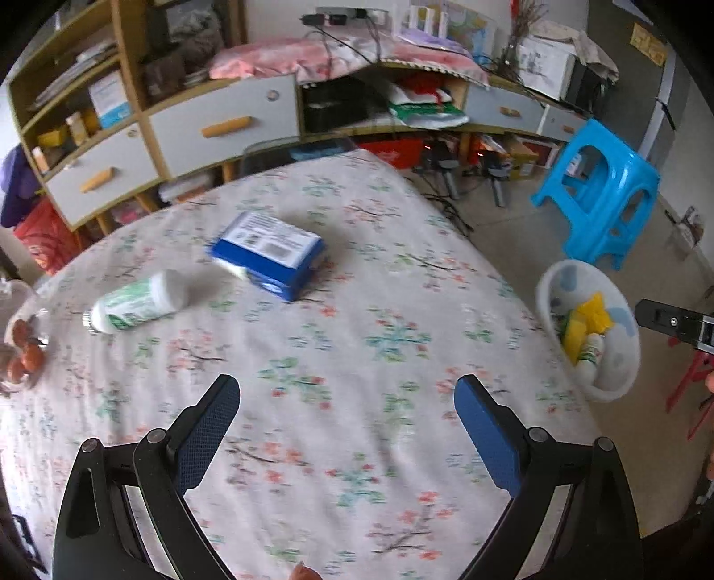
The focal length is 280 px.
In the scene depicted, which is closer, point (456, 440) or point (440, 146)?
point (456, 440)

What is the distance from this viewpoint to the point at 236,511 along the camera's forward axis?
4.99 inches

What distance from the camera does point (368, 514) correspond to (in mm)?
130

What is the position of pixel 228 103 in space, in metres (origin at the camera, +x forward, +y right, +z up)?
(0.465, -0.278, 0.453)

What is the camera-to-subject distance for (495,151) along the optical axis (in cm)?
79.6

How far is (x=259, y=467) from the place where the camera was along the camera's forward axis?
146 millimetres

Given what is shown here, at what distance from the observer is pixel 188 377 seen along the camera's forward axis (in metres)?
0.176

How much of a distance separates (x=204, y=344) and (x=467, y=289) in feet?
0.732

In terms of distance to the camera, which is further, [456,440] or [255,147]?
[255,147]

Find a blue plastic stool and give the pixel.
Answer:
(603,192)

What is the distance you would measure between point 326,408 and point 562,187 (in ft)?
3.436

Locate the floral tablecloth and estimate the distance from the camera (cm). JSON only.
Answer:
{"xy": [339, 357], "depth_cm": 18.9}

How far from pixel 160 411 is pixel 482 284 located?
28.9cm

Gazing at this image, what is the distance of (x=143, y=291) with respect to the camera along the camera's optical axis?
17.6 cm

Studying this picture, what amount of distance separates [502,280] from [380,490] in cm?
20.9

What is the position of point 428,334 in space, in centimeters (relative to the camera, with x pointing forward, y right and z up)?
(20.0, 6.0, -2.6)

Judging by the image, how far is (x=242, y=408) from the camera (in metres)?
0.167

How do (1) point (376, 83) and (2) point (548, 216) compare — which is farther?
(2) point (548, 216)

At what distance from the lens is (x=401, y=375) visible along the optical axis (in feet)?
0.598

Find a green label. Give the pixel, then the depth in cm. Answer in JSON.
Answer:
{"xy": [139, 302], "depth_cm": 17.3}
